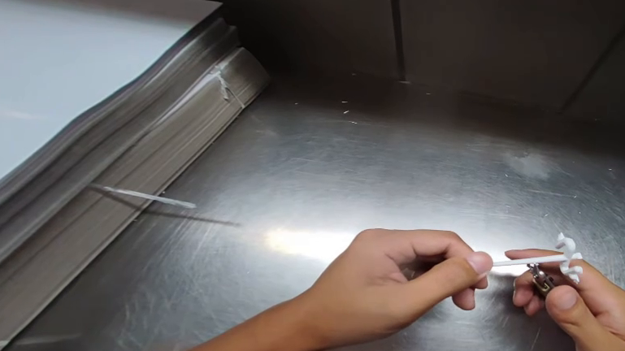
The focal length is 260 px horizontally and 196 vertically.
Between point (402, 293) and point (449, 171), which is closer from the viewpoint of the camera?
point (402, 293)

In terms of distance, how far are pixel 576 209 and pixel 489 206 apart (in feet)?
0.38

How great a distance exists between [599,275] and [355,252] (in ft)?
0.54

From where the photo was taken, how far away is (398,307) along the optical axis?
0.392 feet

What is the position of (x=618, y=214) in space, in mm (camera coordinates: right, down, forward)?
(345, 49, 188)

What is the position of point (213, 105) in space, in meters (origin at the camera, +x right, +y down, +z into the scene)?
(-0.093, -0.098, 0.409)

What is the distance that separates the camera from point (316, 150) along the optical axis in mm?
372

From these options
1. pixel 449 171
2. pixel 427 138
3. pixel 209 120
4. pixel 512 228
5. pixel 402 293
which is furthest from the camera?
pixel 209 120

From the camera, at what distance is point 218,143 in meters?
0.42

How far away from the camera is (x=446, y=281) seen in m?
0.12

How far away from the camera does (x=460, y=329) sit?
0.604 ft

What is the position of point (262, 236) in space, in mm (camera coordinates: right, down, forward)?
(-49, 82, 315)

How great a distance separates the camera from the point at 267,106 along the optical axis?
45.0 centimetres

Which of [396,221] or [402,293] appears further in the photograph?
[396,221]

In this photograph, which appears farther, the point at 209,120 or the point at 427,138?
the point at 209,120

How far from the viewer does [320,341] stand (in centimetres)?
14.5

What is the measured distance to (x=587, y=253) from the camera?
0.576 ft

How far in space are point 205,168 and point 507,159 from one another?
0.36 m

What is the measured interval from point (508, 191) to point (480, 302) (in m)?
0.17

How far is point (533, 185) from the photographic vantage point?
0.822ft

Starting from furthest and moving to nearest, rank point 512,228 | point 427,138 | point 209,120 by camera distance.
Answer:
point 209,120 > point 427,138 > point 512,228

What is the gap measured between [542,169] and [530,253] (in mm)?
200

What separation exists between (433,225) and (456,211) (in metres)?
0.04
